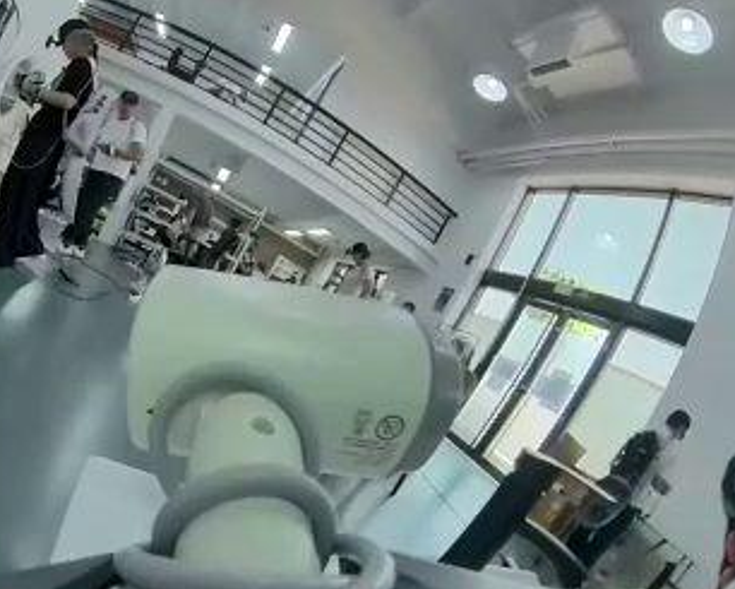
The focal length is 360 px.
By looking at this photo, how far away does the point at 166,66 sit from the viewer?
4.21 m

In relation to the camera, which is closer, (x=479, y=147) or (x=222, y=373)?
(x=222, y=373)

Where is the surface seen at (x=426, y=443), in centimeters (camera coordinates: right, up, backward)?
(2.6, -5.8, -14.1)

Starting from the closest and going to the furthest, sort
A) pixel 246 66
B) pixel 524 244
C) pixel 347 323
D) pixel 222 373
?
1. pixel 222 373
2. pixel 347 323
3. pixel 246 66
4. pixel 524 244

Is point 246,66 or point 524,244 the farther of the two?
point 524,244

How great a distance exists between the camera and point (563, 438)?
11.113 feet

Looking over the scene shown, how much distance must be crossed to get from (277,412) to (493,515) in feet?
1.02

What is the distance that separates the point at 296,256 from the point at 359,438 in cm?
584.8

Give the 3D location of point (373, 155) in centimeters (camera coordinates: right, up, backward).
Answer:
(15.4, 210.7, -566.3)

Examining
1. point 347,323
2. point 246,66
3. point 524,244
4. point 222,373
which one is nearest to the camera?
point 222,373

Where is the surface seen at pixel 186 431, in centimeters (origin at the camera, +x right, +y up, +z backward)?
(-5.8, -4.4, -10.1)

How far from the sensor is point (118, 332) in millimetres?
1602

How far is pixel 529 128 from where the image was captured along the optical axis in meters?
5.53

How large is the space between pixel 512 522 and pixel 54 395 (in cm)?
121.3

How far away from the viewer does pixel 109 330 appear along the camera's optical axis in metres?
1.56

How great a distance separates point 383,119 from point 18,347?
5.71 metres

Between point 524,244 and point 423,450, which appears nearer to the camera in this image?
point 423,450

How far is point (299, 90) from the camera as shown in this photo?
5.19 m

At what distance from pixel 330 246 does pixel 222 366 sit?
235.39 inches

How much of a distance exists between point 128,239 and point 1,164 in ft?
7.38

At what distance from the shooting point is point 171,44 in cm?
425.8

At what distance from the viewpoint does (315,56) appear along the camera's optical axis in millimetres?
5128

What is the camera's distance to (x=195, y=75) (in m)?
4.36
